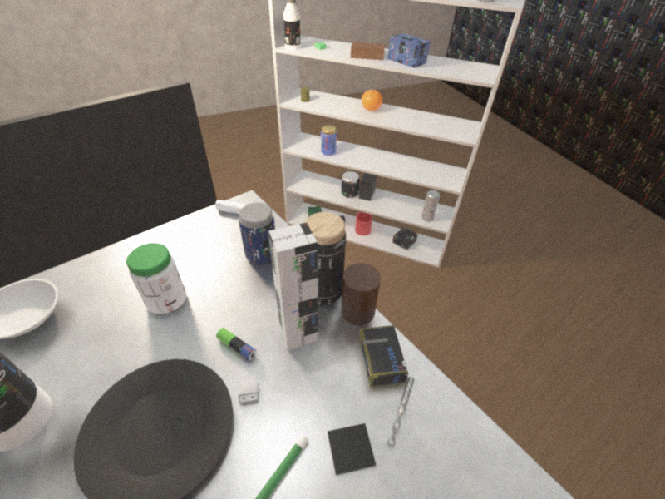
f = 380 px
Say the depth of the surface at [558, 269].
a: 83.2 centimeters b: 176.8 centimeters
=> b
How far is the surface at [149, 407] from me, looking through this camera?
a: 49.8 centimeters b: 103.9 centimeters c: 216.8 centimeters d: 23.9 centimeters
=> a
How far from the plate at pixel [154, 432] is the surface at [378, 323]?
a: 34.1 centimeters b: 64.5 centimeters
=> a
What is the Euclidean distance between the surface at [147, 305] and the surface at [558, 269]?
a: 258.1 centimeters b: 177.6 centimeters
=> b
